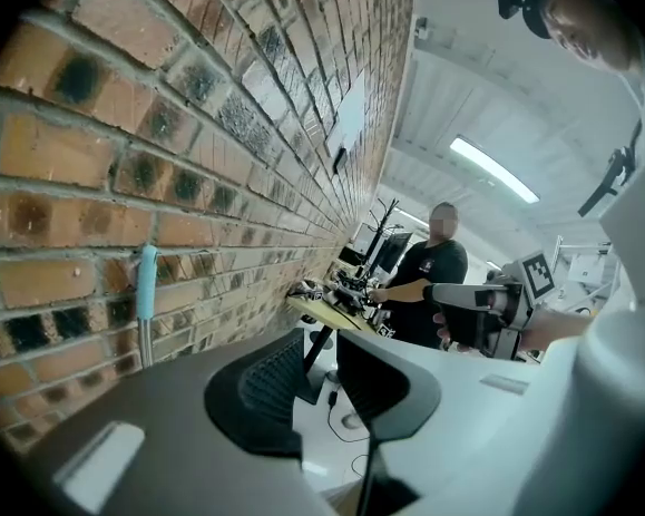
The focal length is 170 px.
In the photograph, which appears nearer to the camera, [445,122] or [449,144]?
[445,122]

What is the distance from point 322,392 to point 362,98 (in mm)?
1824

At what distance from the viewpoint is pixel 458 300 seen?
17.8 cm

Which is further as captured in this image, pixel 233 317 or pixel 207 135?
pixel 233 317

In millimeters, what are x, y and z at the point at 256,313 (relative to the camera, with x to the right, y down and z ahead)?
(-255, 220, 615)

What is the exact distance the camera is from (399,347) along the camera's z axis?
0.235 feet

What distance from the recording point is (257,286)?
0.518 m

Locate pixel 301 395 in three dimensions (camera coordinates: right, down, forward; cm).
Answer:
(-14.9, 100.3, 103.3)

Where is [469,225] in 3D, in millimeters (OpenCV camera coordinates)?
(3451, -724, 3174)

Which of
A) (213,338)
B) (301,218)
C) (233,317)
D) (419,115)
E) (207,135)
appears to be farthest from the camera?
(419,115)

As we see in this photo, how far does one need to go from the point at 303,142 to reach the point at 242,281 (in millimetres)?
381

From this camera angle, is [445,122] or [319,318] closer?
[319,318]

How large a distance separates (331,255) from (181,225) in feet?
5.446

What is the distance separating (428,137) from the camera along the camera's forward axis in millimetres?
1735

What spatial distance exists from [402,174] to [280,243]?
3.487 meters

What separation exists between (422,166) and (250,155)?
316.9 cm

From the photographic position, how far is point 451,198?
9.174 ft

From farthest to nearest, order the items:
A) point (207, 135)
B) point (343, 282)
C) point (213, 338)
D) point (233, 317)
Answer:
point (343, 282) → point (233, 317) → point (213, 338) → point (207, 135)

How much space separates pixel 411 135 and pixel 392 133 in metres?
0.473

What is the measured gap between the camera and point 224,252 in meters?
0.302

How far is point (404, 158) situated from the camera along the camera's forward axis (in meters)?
2.475

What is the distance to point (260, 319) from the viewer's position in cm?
67.6

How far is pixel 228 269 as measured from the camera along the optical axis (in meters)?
0.338
